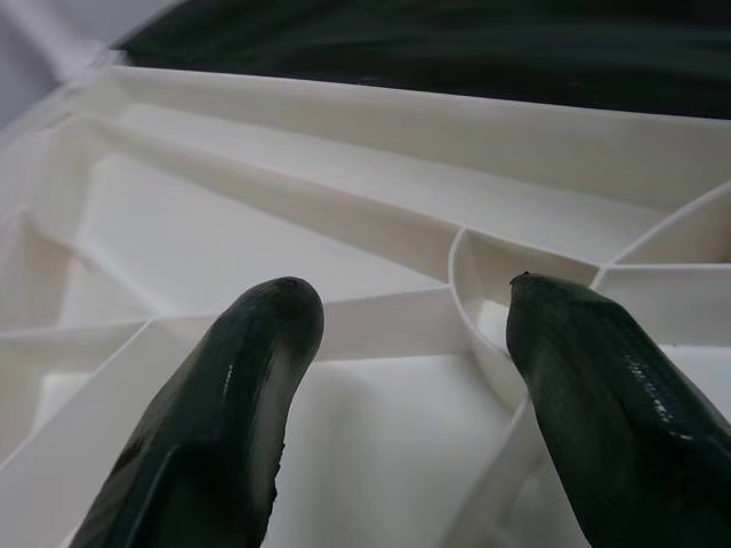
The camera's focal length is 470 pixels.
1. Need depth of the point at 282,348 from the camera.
approx. 0.078 m
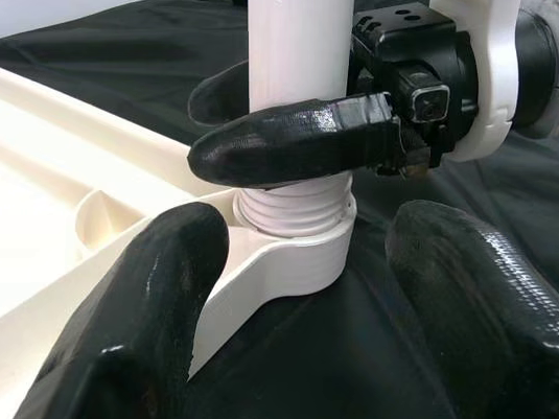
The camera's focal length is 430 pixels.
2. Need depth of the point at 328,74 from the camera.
approx. 0.137 m
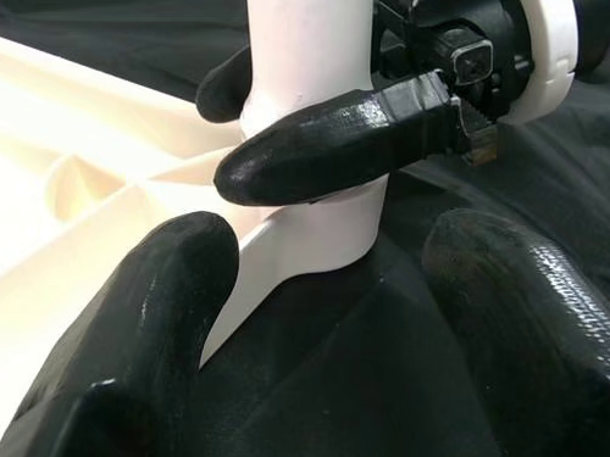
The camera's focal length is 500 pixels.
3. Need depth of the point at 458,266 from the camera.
approx. 0.086 m
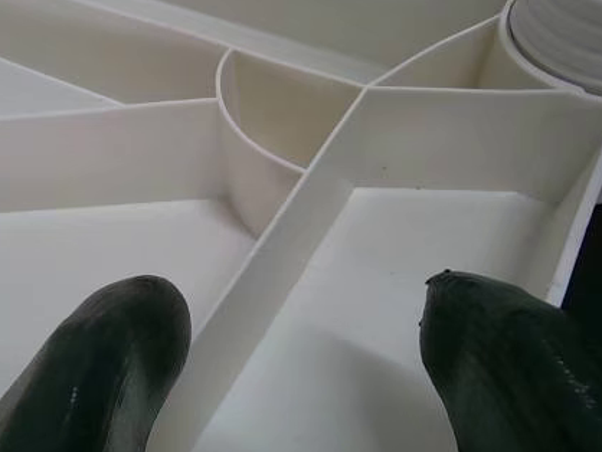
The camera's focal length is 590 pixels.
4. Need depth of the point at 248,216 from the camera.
approx. 0.174 m
